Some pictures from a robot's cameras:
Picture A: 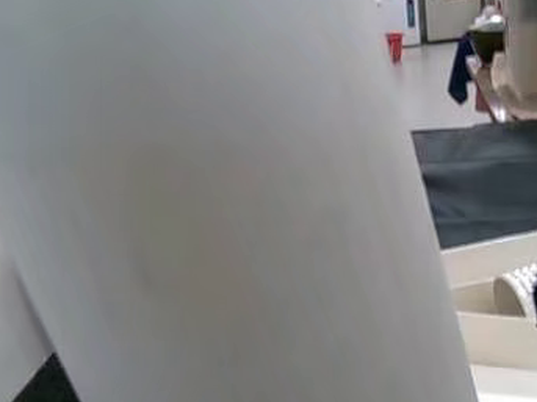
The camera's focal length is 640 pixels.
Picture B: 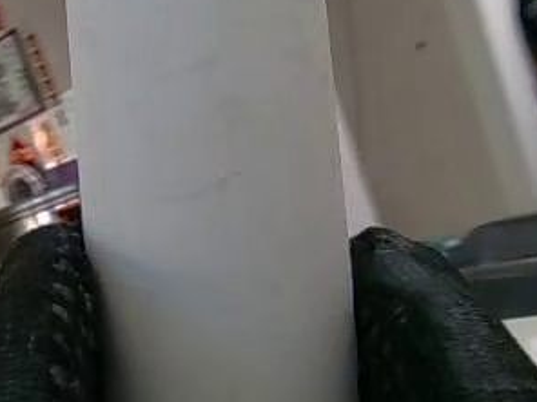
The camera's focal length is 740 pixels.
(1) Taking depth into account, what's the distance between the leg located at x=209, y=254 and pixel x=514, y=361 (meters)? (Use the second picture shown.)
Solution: Just about 0.030 m.
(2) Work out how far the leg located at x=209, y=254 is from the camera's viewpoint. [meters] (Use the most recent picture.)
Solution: Looks like 0.076 m.
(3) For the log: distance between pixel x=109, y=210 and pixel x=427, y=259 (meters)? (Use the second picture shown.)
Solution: It comes to 0.037 m.
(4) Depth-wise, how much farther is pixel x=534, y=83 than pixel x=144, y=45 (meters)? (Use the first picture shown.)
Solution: Estimated 0.785 m.
